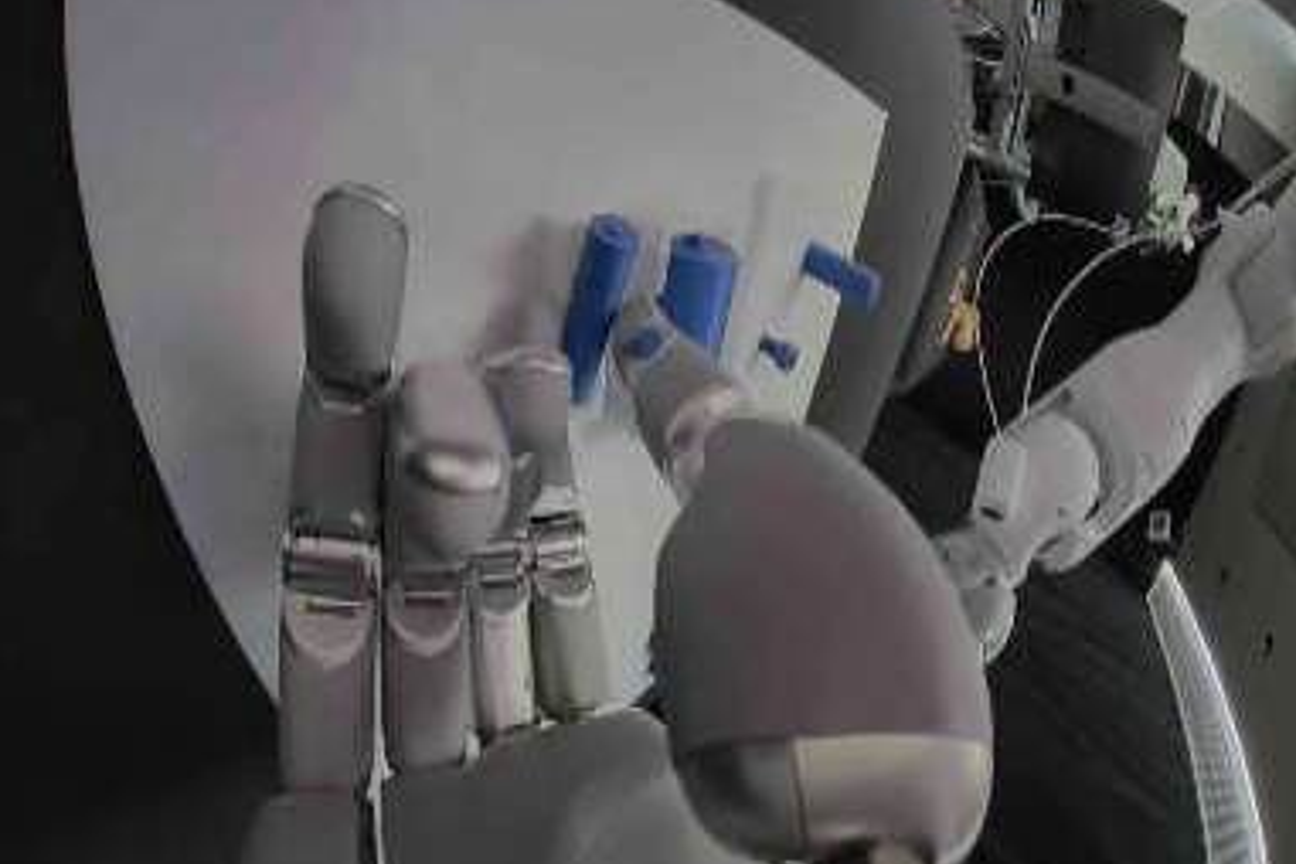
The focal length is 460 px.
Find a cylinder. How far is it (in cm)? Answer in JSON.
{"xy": [699, 280], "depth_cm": 14.1}
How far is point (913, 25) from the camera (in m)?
0.237
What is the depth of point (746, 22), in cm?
14.1
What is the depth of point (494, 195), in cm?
11.3
